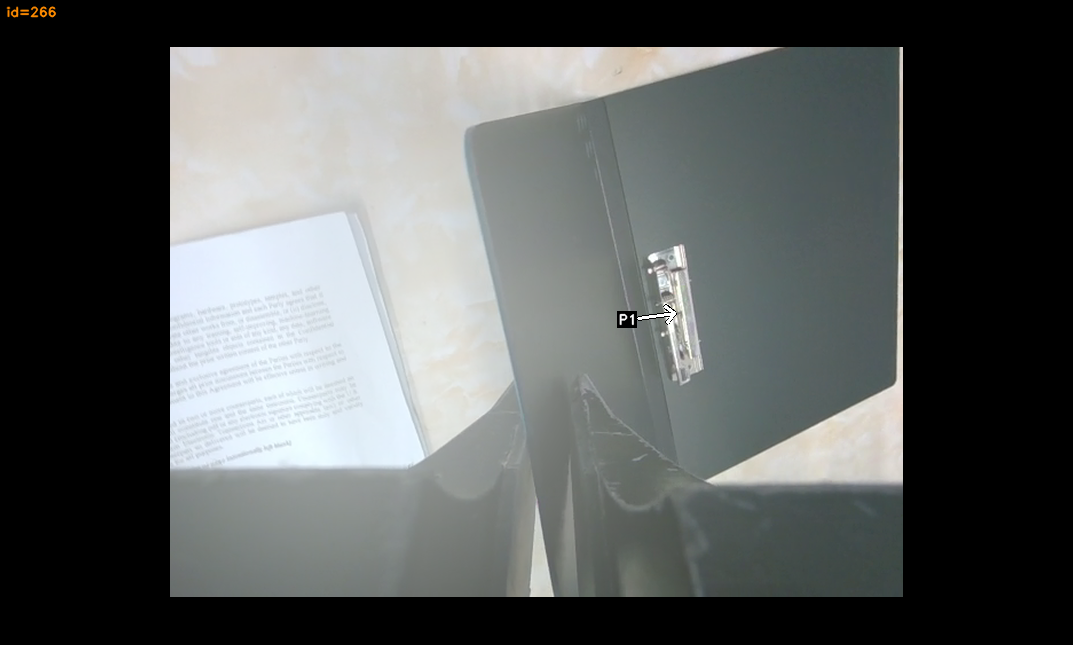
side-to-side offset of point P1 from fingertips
8.6 cm right
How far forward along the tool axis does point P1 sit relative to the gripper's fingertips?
Around 14.8 cm
